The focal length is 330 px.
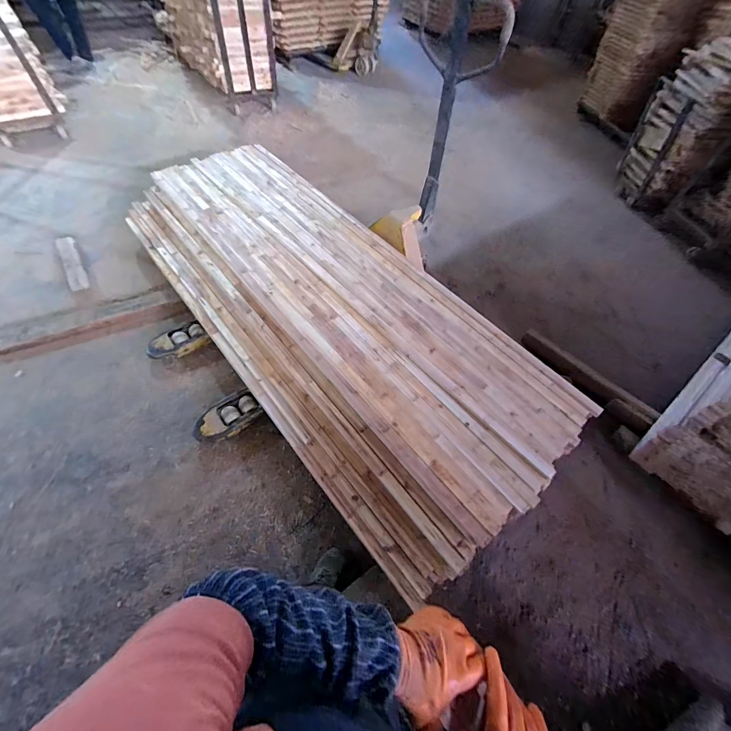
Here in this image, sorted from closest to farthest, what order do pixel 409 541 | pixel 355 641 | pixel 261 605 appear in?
1. pixel 261 605
2. pixel 355 641
3. pixel 409 541

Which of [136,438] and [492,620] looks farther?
[136,438]

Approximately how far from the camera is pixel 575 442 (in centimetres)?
120.9

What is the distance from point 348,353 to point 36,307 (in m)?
1.741

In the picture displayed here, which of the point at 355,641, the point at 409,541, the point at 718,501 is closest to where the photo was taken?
the point at 355,641

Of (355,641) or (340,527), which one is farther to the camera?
(340,527)

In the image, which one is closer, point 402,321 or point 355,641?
point 355,641

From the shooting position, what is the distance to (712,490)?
130.9 cm

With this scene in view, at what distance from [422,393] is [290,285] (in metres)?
0.761

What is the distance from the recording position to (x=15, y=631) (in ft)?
3.523

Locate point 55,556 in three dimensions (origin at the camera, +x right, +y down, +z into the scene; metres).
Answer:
(-1.092, 0.671, 1.179)

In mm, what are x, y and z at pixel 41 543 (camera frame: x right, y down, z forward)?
(-1158, 636, 1195)

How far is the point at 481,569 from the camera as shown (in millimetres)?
1292

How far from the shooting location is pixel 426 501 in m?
1.102

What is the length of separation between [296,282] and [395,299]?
0.456 m

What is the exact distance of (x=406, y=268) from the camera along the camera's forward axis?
1.631 metres

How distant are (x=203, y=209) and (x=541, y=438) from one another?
1967mm

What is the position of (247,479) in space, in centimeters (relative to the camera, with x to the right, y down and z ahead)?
(-49.1, 47.3, 139.2)

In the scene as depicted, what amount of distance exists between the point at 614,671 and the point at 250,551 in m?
1.348

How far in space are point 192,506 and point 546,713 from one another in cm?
142.9

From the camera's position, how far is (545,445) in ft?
3.864

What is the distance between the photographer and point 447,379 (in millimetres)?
1295

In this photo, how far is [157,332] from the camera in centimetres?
171.4
